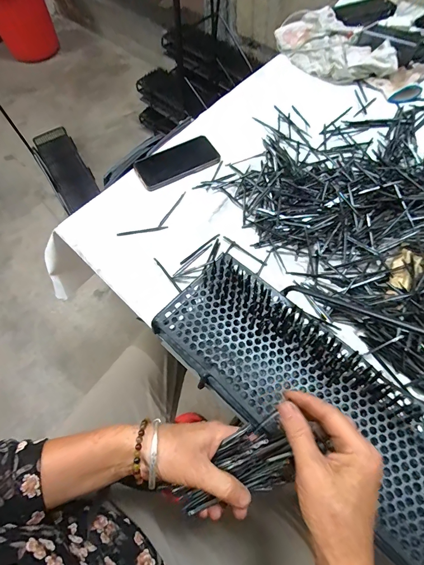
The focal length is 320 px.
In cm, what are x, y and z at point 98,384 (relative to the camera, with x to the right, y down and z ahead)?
(-19.6, 17.7, 54.8)

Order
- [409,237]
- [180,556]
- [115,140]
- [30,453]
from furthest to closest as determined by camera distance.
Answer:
1. [115,140]
2. [409,237]
3. [180,556]
4. [30,453]

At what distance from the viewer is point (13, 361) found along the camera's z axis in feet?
3.54

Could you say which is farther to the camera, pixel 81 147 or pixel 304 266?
pixel 81 147

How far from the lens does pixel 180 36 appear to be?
1.37m

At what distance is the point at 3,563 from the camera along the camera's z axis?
220 mm

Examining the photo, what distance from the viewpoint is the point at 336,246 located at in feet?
1.76

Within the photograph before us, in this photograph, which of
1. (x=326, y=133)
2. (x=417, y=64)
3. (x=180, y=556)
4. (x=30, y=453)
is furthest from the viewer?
(x=417, y=64)

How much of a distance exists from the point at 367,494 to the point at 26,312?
1215 mm

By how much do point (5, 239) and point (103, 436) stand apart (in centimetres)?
131.6

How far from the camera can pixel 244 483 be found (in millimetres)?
303

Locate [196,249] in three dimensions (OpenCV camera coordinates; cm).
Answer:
(-2.7, -5.8, 54.9)

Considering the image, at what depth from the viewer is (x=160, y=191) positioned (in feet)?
2.01

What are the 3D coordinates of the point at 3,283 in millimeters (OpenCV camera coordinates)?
(-799, 3, 1213)

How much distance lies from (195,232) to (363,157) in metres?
0.39

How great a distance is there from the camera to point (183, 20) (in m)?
1.30

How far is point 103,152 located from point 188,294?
4.447 feet

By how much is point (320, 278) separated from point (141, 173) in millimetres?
396

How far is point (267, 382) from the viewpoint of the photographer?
37.5 centimetres

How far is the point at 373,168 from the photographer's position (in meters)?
0.62

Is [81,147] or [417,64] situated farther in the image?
[81,147]

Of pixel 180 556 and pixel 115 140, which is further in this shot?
pixel 115 140

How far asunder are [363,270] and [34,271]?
1.16 meters
